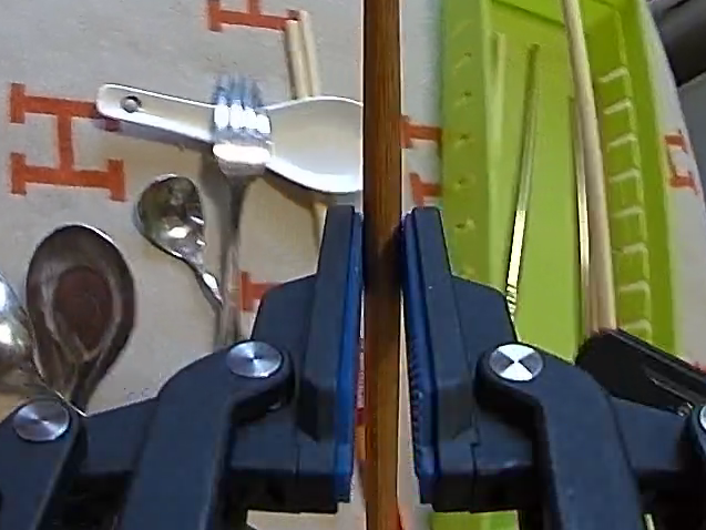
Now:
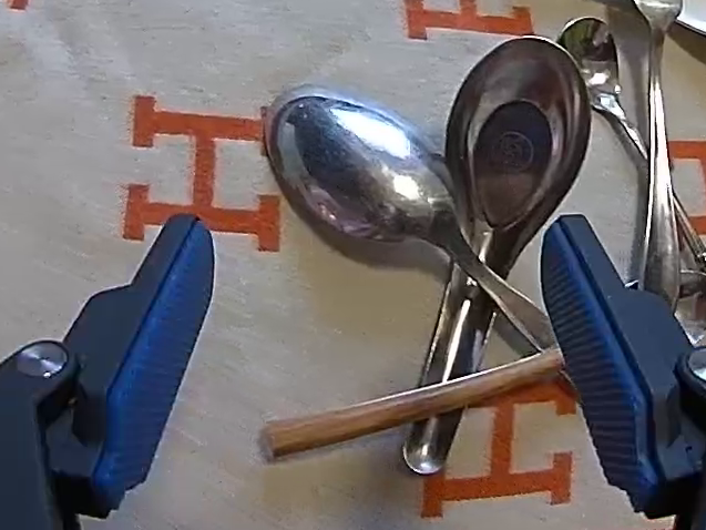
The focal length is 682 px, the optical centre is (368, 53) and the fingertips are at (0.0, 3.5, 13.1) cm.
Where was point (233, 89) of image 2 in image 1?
out of view
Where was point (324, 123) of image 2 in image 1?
out of view
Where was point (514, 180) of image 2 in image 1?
[85, 330]
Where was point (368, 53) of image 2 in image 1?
out of view
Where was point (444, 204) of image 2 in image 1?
[29, 347]
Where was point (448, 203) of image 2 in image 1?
[31, 347]
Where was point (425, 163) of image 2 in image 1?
[13, 313]
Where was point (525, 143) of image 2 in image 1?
[91, 301]
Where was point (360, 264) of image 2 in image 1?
out of view
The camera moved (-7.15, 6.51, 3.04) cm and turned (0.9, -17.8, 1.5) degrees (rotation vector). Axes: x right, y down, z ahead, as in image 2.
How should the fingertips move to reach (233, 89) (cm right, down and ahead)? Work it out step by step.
Match in image 1: out of view, so can't triangulate
Depth by eye ≈ 21.1 cm
Right of the camera = (x - centre x) * depth / focal length = (233 - 368) * 21.1 / 682 = -4.2 cm
Down from the camera = (y - centre y) * depth / focal length = (89 - 53) * 21.1 / 682 = 1.1 cm
From the fingertips = (right, down, depth) - fingertips = (-4.2, 1.1, 21.1) - (0.0, 3.5, 13.1) = (-4.2, -2.4, 8.0) cm
Between the fingers? no
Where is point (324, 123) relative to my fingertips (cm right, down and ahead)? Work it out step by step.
Match in image 1: out of view, so can't triangulate
Depth by eye ≈ 20.4 cm
Right of the camera = (x - centre x) * depth / focal length = (324 - 368) * 20.4 / 682 = -1.3 cm
Down from the camera = (y - centre y) * depth / focal length = (123 - 53) * 20.4 / 682 = 2.1 cm
From the fingertips = (right, down, depth) - fingertips = (-1.3, 2.1, 20.4) - (0.0, 3.5, 13.1) = (-1.3, -1.4, 7.3) cm
Between the fingers? no
